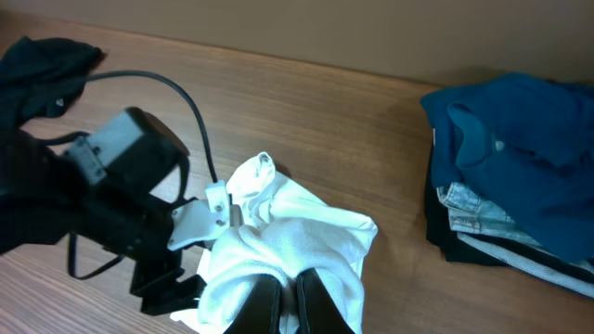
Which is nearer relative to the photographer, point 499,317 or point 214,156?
point 499,317

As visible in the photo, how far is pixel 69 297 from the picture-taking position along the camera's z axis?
1.581 feet

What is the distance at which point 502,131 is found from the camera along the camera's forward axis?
0.39 metres

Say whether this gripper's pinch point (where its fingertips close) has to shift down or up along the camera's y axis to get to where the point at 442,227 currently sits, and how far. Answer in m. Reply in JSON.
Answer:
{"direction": "down", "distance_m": 0.052}

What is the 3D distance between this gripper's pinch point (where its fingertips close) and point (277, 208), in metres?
0.37

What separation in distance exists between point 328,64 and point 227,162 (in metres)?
0.27

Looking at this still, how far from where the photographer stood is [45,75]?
2.077ft

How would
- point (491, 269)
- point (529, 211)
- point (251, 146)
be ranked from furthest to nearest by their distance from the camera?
point (251, 146)
point (491, 269)
point (529, 211)

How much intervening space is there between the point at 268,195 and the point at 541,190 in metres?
0.35

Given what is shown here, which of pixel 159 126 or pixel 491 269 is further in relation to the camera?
pixel 491 269

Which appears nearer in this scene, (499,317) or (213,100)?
(499,317)

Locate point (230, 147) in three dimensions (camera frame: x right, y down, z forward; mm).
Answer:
(-114, -32, 541)

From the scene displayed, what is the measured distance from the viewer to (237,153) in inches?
21.08

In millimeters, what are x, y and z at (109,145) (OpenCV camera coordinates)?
(-152, -17, 245)

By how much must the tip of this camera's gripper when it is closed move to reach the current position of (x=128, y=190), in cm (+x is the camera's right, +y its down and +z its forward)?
(-14.4, -1.3, 16.6)

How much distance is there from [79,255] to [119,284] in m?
0.10

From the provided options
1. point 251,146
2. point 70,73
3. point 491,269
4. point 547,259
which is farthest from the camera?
point 70,73

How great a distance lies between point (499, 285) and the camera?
0.41 metres

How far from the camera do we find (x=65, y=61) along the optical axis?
0.64 m

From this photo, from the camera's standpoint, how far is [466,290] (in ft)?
1.35

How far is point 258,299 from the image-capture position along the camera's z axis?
6.8cm

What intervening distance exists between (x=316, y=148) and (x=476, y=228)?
0.26 metres

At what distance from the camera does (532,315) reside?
39.1 centimetres

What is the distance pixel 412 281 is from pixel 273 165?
26.5 centimetres

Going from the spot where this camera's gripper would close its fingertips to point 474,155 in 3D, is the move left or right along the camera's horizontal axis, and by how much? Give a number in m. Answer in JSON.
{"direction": "right", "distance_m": 0.220}

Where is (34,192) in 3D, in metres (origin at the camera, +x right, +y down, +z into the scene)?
(-0.173, 0.018, 0.199)

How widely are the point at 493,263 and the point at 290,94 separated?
418mm
